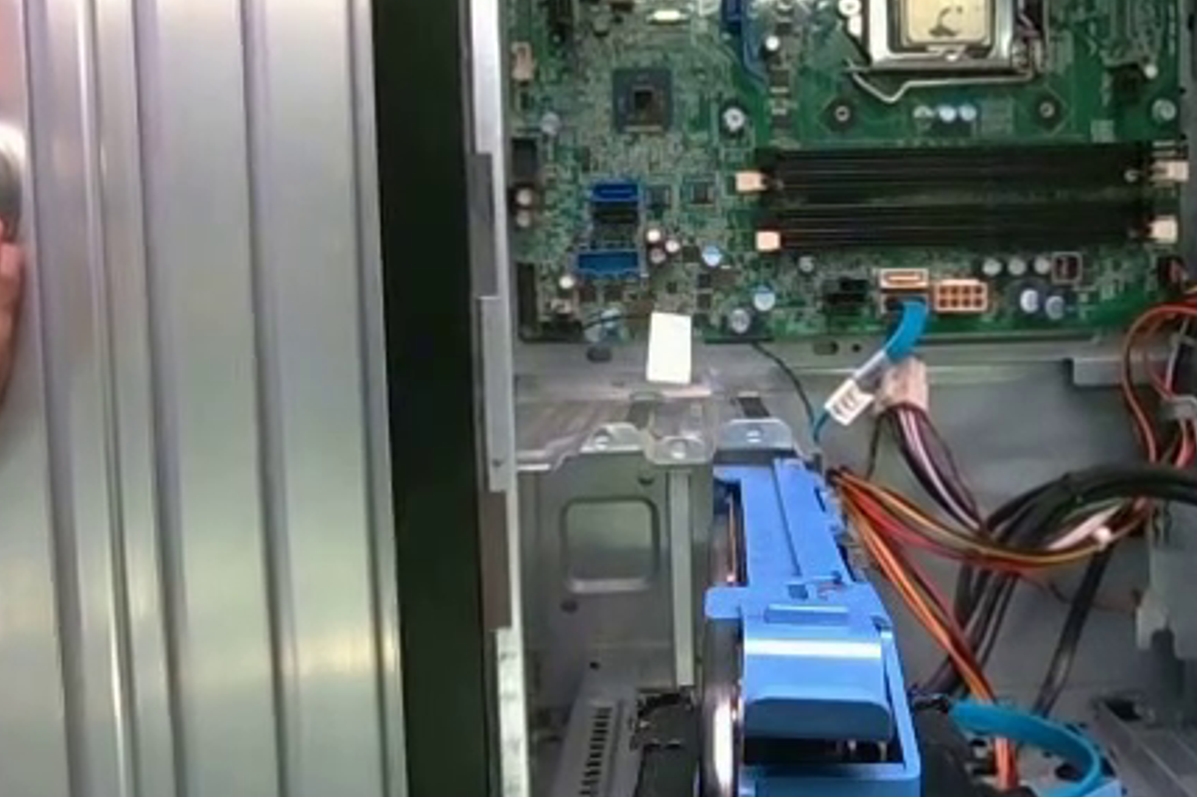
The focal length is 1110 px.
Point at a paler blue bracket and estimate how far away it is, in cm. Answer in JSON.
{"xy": [826, 773], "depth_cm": 12.0}
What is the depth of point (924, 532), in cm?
35.1
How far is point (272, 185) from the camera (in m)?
0.411
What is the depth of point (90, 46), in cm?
40.6
